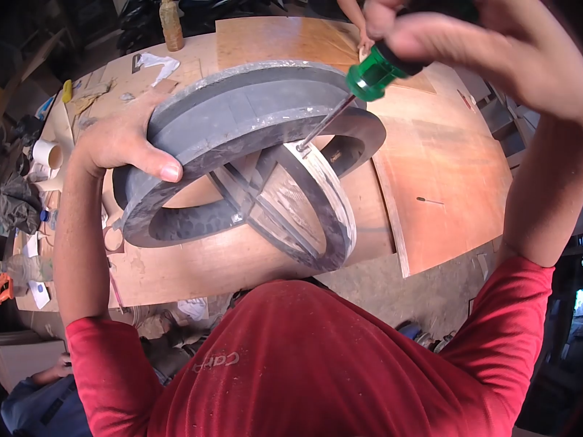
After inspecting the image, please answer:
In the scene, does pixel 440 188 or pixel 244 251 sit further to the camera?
pixel 440 188

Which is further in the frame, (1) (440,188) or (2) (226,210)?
(1) (440,188)

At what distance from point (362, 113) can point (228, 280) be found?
1.805 ft

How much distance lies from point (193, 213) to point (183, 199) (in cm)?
14.4

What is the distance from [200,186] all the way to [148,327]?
137.1cm

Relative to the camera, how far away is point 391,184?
0.71m

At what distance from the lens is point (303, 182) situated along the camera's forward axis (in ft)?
0.82

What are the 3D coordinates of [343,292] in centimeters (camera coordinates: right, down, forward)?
(36.4, 51.0, 147.6)

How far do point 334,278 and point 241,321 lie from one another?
1.26m

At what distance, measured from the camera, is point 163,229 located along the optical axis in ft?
1.33

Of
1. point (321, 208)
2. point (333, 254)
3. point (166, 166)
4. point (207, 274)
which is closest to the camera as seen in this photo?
point (166, 166)

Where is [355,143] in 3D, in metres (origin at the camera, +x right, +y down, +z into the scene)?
(0.127, -0.151, 0.418)

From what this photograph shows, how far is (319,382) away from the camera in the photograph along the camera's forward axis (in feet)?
0.55

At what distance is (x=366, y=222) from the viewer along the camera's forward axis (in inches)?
28.15

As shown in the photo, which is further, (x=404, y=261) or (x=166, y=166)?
(x=404, y=261)

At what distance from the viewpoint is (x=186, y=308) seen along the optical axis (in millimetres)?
1256

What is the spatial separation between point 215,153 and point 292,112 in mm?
75

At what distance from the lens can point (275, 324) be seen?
0.28m

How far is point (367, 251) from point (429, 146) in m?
0.54

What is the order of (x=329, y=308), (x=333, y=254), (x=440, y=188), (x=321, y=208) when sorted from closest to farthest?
1. (x=321, y=208)
2. (x=329, y=308)
3. (x=333, y=254)
4. (x=440, y=188)

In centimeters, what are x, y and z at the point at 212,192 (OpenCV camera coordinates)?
(-25.6, -8.6, 69.3)

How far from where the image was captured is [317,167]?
23.5cm

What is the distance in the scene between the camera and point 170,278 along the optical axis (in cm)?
56.9
